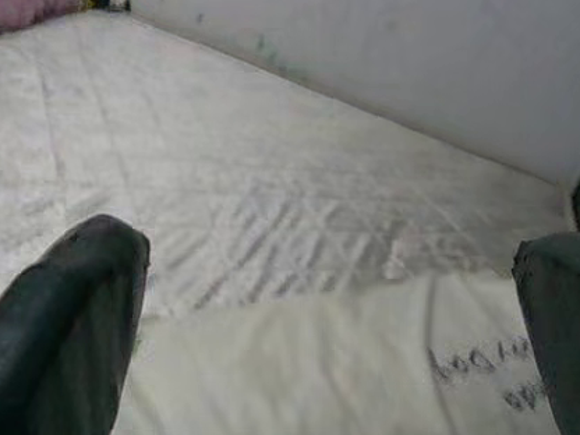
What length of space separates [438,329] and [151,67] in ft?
3.29

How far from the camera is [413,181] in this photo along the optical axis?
112.7 cm

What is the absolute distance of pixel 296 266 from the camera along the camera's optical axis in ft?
2.58

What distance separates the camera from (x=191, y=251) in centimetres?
75.2

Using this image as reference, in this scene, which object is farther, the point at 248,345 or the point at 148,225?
the point at 148,225

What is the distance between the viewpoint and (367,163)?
1.14 meters

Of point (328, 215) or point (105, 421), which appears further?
point (328, 215)

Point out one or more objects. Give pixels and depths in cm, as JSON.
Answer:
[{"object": "pillow", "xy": [400, 411], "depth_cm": 39.0}]

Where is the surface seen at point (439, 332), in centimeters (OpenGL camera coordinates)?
(12.5, -9.7, -47.6)

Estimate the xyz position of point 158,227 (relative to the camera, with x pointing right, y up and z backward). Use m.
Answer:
(-0.180, -0.014, -0.776)

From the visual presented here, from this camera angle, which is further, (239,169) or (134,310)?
(239,169)

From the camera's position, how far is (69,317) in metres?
0.07

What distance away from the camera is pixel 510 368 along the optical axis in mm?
459

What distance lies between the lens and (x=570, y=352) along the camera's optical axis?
0.282 feet

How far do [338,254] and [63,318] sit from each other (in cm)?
78.3

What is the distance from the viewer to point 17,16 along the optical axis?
125.3cm

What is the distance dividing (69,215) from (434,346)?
512 mm

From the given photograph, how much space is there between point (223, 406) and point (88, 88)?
88.2 cm
